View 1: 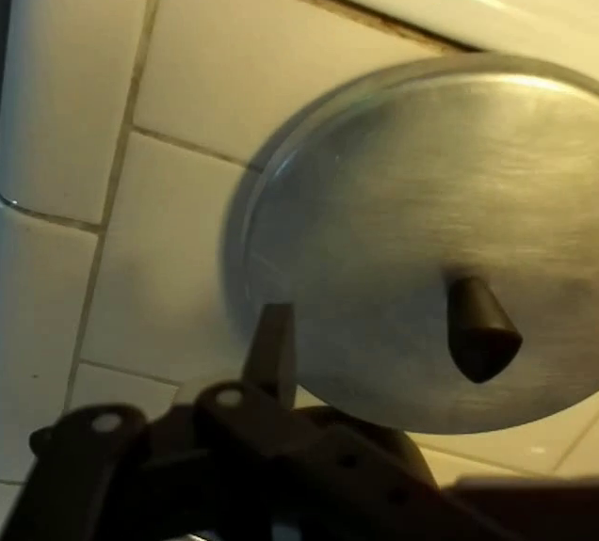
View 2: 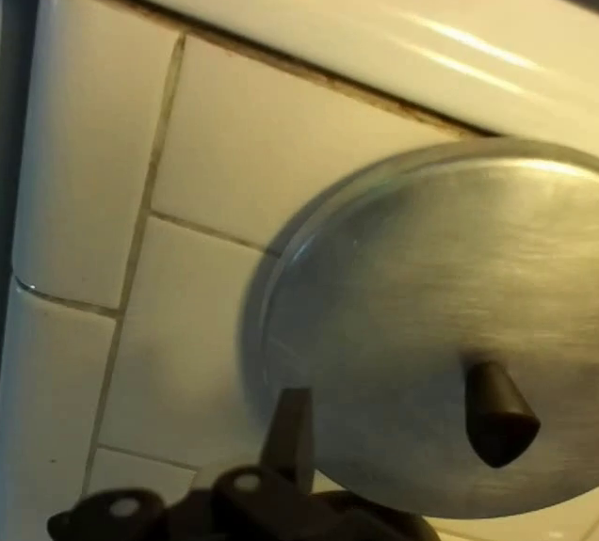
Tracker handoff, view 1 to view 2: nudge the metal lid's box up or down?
down
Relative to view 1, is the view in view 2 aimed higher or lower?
higher
